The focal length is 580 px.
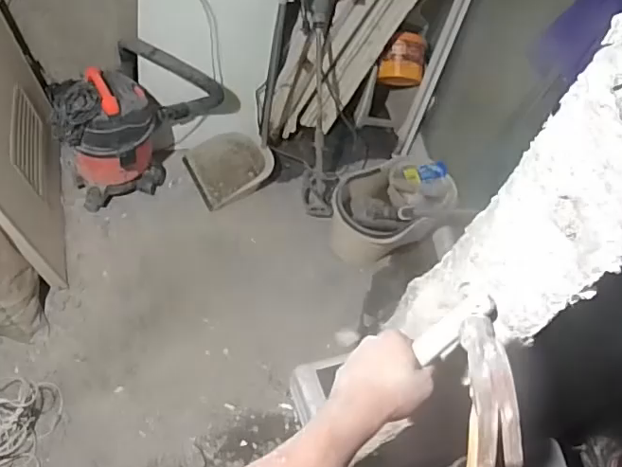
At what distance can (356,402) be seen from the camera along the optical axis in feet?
1.597

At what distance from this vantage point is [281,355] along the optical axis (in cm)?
165.6

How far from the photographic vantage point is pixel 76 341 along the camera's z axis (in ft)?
5.025

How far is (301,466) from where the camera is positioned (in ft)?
1.387

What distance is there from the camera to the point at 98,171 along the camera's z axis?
5.746 feet
